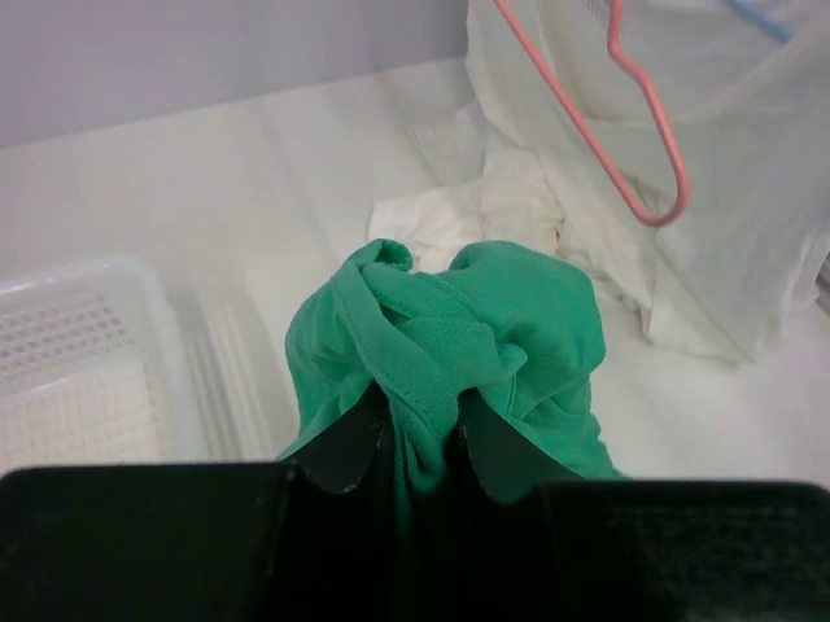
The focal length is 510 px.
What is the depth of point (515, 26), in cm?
42.5
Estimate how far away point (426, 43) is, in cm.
67.4
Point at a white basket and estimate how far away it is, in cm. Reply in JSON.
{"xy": [96, 389], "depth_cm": 44.0}
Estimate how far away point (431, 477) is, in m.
0.10
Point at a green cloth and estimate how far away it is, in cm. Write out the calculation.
Location: (506, 324)
Edge pixels: (294, 385), (603, 354)
Size in the image = √((603 − 294)² + (385 − 354)²) = 311 px
Physical size ≈ 8.9 cm
Depth = focal length × physical size / size in the image = 510 × 8.9 / 311 = 14.6 cm
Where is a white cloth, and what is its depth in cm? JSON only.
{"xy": [716, 279], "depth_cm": 44.2}
